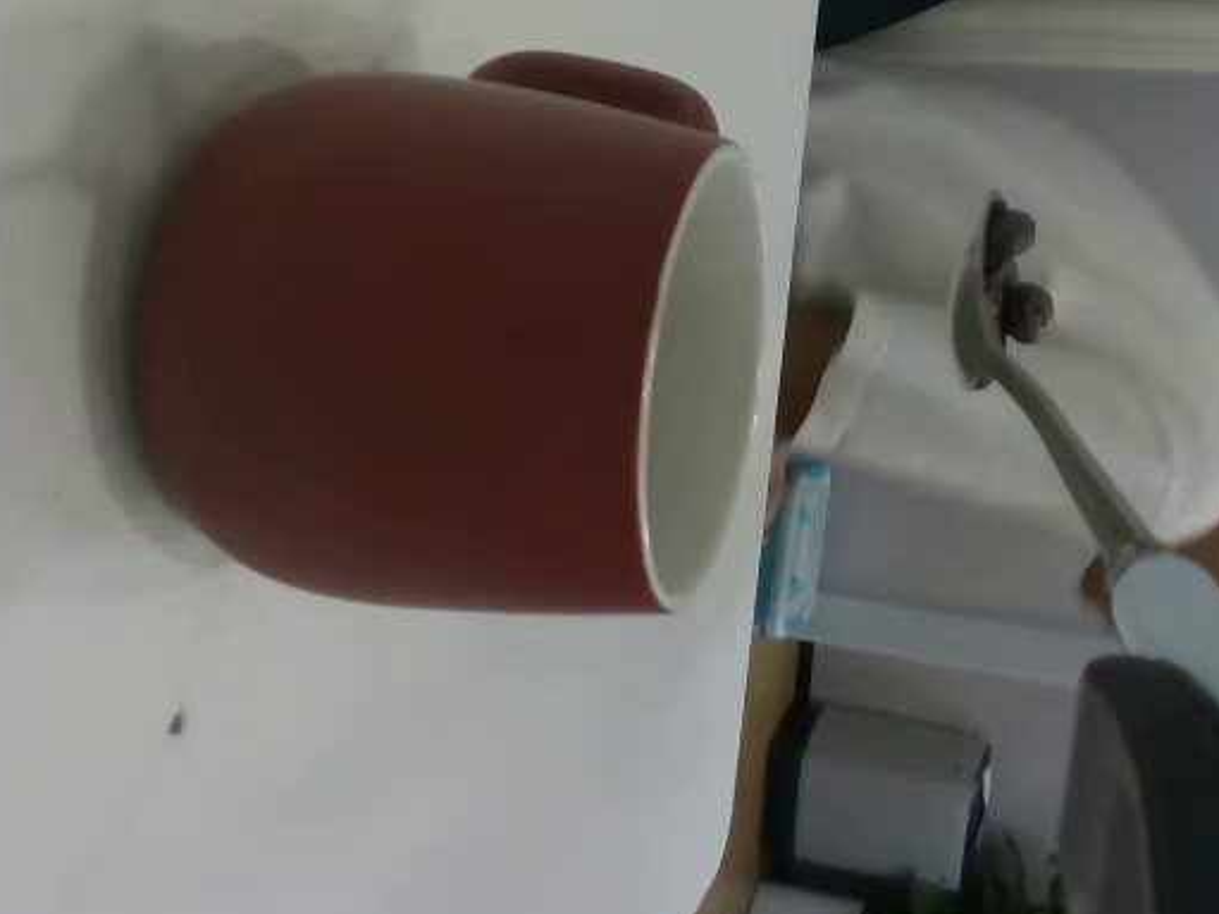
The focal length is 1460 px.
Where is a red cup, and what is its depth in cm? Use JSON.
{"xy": [454, 313], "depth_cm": 21.4}
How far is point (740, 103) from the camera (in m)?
0.604
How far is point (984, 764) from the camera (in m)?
3.658
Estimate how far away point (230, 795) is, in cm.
28.7
